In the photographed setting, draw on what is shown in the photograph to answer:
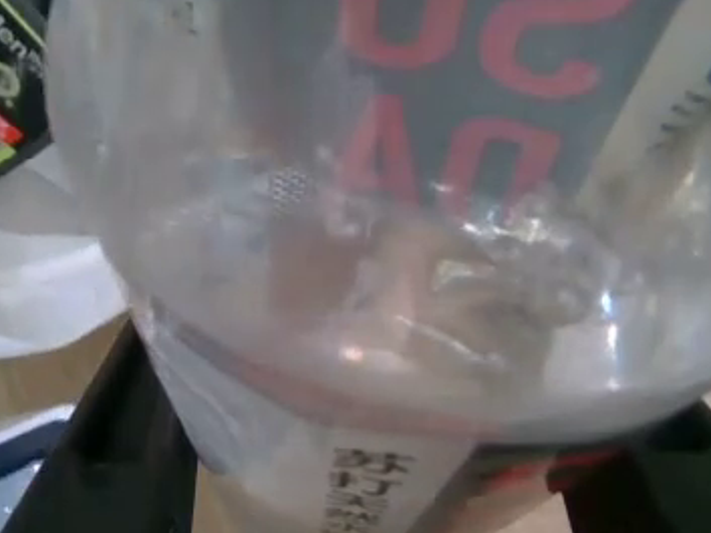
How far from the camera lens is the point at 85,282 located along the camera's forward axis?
26.5cm

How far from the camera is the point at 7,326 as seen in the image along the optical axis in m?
0.223

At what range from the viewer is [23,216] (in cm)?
28.9

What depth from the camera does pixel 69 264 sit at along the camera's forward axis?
0.896 ft

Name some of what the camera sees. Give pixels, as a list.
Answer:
- bottle [468,254]

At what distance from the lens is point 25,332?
227mm
